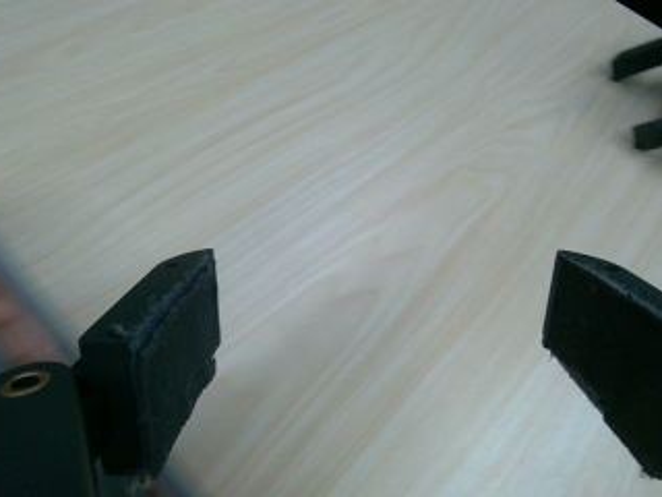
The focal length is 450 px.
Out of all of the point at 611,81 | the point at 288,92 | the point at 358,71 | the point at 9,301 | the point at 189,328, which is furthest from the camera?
the point at 611,81

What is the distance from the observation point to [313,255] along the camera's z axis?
0.813 feet

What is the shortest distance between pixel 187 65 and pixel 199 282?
26.9 cm

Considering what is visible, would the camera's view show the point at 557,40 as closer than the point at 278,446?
No

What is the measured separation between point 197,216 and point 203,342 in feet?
0.569

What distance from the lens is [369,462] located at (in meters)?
0.200

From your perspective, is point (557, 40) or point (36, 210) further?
point (557, 40)

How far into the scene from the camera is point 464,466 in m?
0.206

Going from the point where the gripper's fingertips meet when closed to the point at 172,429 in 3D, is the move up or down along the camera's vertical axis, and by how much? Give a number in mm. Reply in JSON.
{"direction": "down", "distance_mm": 22}

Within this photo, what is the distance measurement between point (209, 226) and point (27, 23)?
20.0 cm

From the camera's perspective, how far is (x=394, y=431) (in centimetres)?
20.9

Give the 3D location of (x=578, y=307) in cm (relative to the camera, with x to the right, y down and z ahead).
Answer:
(4.8, 1.2, 8.6)

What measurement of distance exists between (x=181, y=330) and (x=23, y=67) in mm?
292

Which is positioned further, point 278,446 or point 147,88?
point 147,88

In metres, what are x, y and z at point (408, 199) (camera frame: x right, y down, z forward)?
(0.049, -0.030, 0.280)

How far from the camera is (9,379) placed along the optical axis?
0.062m

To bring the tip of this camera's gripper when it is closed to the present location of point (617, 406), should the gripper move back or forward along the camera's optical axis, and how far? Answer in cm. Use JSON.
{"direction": "back", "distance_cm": 3.7}

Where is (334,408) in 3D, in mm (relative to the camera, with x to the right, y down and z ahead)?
(2, 75, 209)

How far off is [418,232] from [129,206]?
0.537 feet

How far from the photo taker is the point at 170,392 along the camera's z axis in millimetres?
73

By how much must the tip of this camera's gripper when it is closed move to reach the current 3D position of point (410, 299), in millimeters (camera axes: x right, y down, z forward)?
(31, 20, 132)

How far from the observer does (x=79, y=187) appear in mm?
246

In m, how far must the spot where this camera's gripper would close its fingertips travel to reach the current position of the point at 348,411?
0.119

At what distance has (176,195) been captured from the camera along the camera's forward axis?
0.253m

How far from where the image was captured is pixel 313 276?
24.1 cm

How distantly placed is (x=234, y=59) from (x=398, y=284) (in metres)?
0.198

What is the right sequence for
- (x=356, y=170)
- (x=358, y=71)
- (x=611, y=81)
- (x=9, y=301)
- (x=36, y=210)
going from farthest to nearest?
(x=611, y=81) → (x=358, y=71) → (x=356, y=170) → (x=36, y=210) → (x=9, y=301)
